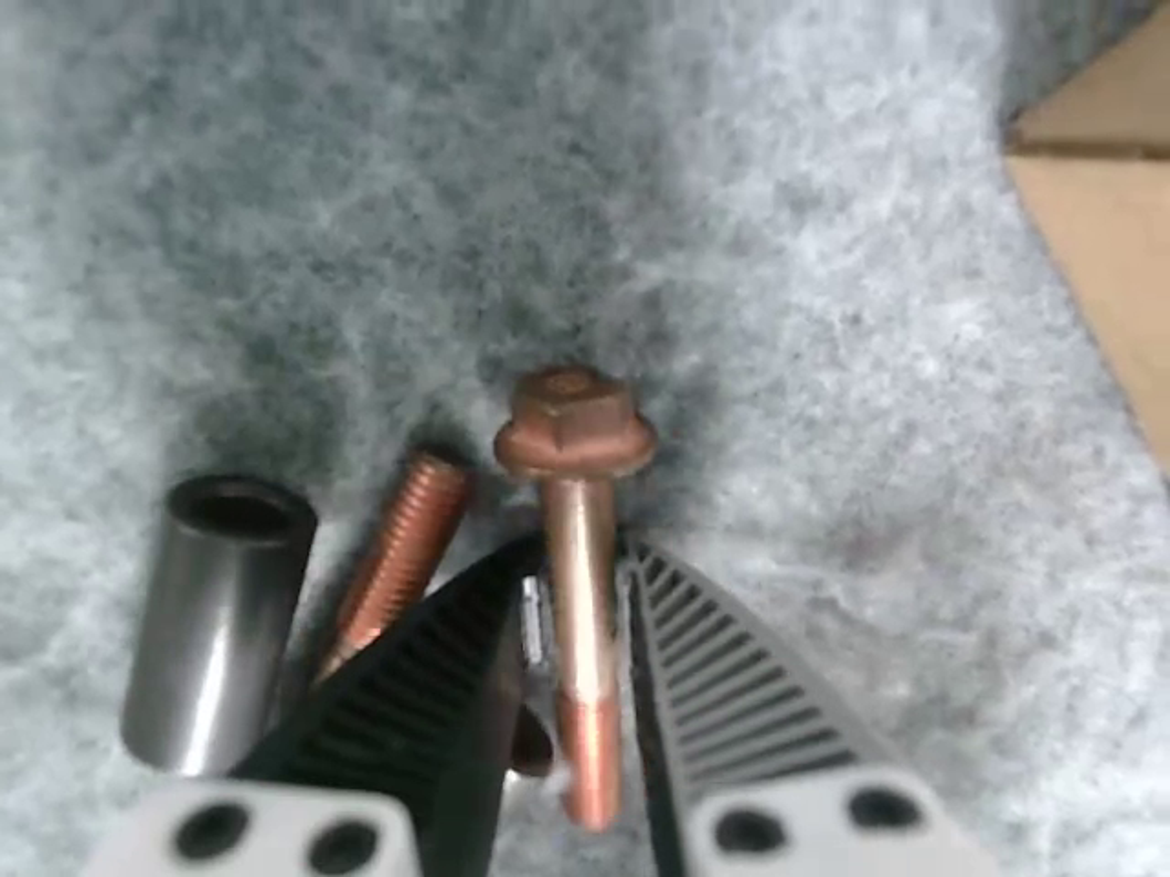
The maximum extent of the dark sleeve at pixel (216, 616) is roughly 38 millimeters.
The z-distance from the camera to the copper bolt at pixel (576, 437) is 99 millimeters.
